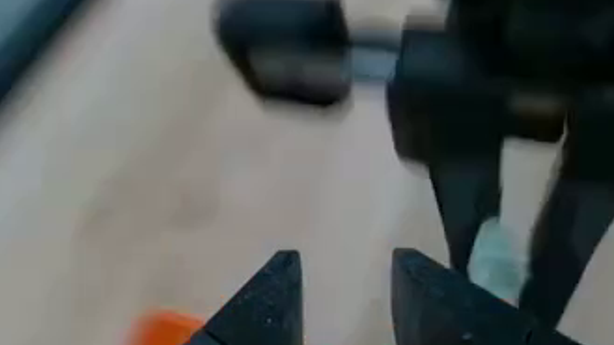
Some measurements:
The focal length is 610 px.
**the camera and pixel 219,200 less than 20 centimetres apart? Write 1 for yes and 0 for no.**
0

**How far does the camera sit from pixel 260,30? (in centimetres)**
16.2 centimetres

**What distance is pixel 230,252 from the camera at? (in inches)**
13.7 inches

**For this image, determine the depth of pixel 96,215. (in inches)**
14.8 inches

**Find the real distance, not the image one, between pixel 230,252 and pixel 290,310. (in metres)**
0.272 metres

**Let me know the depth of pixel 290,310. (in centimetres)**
8.1 centimetres

